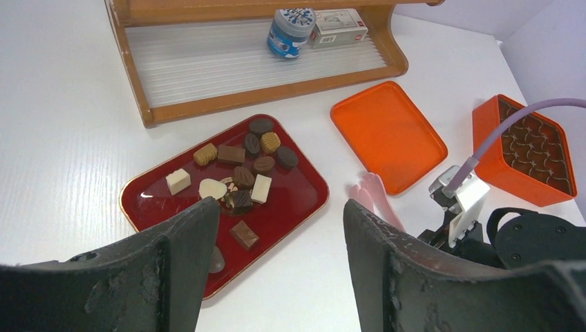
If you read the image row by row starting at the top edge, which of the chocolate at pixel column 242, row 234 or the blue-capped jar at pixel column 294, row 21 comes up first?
The blue-capped jar.
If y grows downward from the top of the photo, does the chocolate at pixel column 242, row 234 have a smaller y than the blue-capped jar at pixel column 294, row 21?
No.
